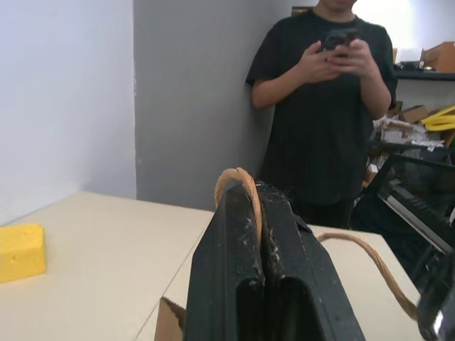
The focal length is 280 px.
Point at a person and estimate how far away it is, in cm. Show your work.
Location: (323, 106)
Endpoints: (246, 79), (371, 126)
Apparent size = sqrt((371 - 246)^2 + (126 - 79)^2) = 134 px
Physical size ≈ 43.2 cm
Distance from the camera = focal length * physical size / apparent size = 280 * 43.2 / 134 = 90.3 cm
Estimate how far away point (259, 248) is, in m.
0.07
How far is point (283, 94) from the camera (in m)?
0.86
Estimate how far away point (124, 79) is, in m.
0.84
